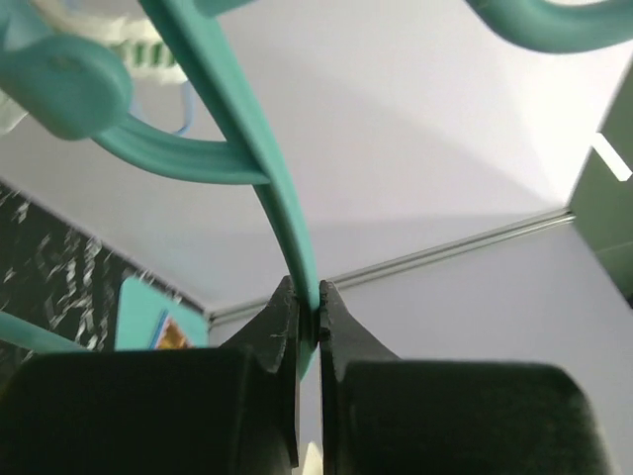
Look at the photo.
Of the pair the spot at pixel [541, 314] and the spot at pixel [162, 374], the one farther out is the spot at pixel [541, 314].
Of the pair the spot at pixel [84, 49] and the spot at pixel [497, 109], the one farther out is the spot at pixel [497, 109].
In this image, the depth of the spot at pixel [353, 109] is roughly 55.6 cm.
